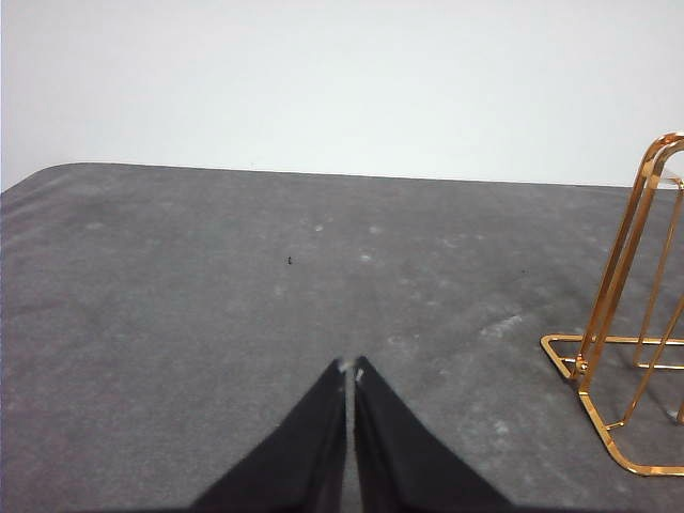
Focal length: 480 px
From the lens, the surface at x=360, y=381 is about 107 mm away.
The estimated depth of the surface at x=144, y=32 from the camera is 629 mm.
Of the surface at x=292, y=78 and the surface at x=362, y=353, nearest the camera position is the surface at x=362, y=353.
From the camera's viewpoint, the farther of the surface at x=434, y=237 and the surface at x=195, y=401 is the surface at x=434, y=237.
